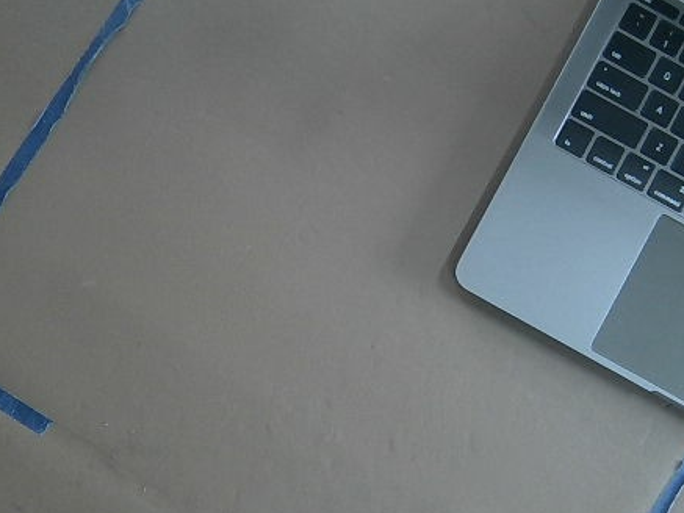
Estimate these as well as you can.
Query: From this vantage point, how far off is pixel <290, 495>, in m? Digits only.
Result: 0.392
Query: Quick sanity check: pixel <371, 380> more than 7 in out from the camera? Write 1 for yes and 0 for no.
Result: 1
